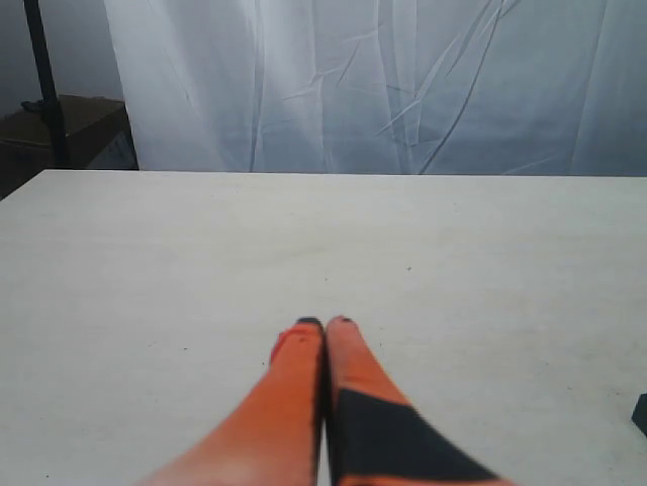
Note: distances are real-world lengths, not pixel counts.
How far is the point at (352, 249) to the point at (24, 84)? My estimate is 728 mm.
Assess if the point at (108, 82) is at a larger distance from the camera than the point at (352, 249). yes
Need the farther of the point at (151, 407) and the point at (24, 84) from the camera. The point at (24, 84) is the farther one.
What's the camera's distance to the point at (497, 273)? Depth: 496 mm.
what's the real distance the point at (439, 130) to the point at (108, 82) That's roughly 610 mm.
